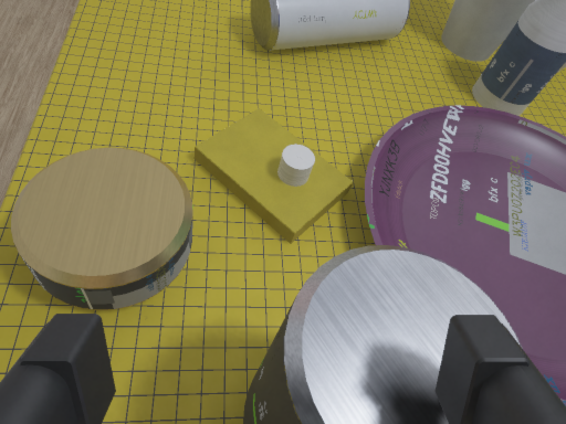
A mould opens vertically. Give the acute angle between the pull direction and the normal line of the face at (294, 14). About 58 degrees
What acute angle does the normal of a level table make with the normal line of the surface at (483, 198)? About 0 degrees
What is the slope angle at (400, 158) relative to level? About 27 degrees
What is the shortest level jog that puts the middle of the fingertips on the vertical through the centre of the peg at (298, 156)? About 15 cm
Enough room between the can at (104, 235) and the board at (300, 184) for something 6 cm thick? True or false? False
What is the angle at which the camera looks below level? About 54 degrees
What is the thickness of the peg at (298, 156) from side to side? About 2 cm
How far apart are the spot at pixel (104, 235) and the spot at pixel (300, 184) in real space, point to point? About 12 cm
